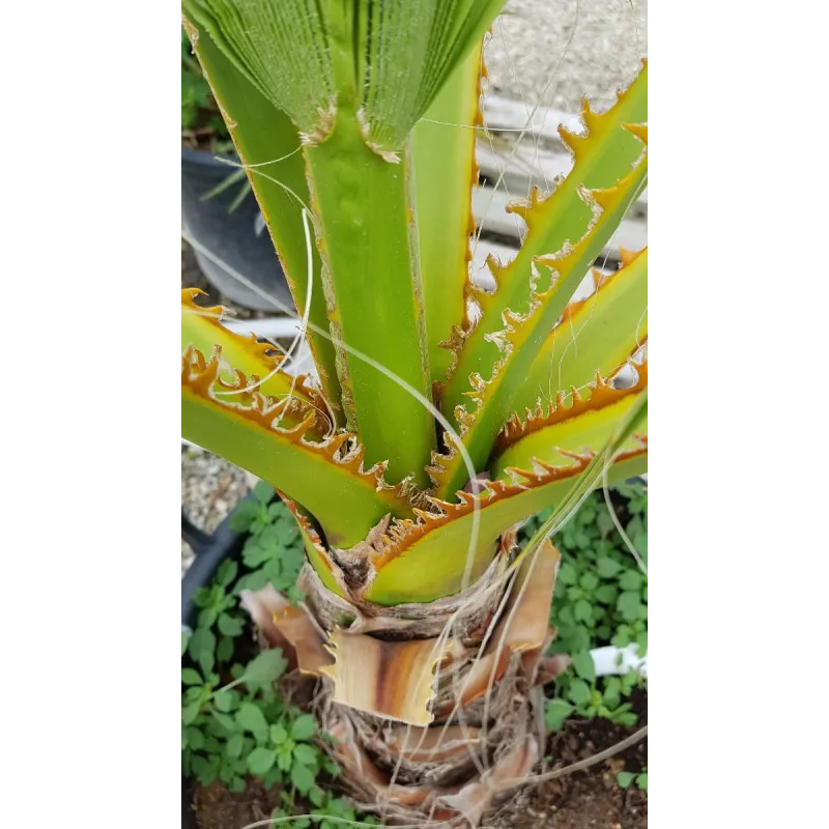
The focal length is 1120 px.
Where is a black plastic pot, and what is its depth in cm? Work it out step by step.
Pixel: (229, 234)
Opposite edges: (181, 147), (270, 311)
Apparent size = sqrt((270 - 181)^2 + (311 - 147)^2) = 187 px
Real size: about 15.9 cm
Depth = focal length * real size / apparent size = 1120 * 15.9 / 187 = 95.2 cm
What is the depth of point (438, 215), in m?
0.796
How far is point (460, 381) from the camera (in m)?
0.791
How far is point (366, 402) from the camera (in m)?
0.737
